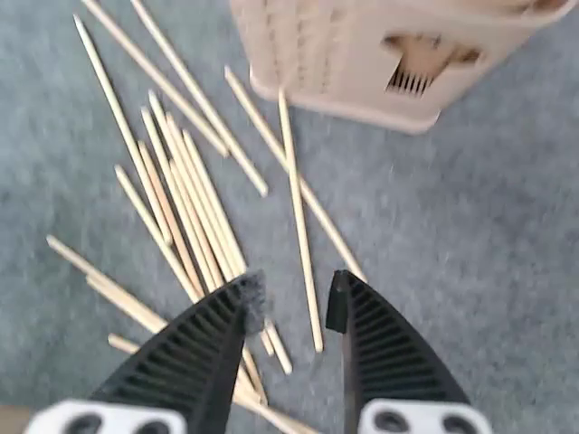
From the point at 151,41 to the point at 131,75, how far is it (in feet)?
0.101

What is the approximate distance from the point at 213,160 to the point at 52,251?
0.135m

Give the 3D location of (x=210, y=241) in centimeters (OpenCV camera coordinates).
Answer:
(-6.3, 1.8, 29.5)

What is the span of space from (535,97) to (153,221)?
29.5 centimetres

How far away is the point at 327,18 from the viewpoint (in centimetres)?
17.9

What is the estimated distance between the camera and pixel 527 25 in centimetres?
15.2

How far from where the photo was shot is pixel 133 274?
0.974ft

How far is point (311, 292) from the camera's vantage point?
29.0cm

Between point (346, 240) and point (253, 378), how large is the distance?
0.385 feet

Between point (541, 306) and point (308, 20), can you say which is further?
point (541, 306)

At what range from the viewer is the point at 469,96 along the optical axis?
30.5 cm

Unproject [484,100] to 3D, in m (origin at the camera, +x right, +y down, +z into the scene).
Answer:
(0.138, -0.087, 0.304)

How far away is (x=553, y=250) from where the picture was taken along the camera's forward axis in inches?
11.53

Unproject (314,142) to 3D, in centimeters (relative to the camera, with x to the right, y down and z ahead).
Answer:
(1.2, -5.6, 30.4)

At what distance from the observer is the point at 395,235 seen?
0.296 m

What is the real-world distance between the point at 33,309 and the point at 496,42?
0.331 meters

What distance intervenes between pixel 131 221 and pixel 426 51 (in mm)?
226

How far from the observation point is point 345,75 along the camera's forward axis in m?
0.235

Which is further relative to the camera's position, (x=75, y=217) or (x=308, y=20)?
(x=75, y=217)

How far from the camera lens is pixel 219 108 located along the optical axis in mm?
307

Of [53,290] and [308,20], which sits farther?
[53,290]
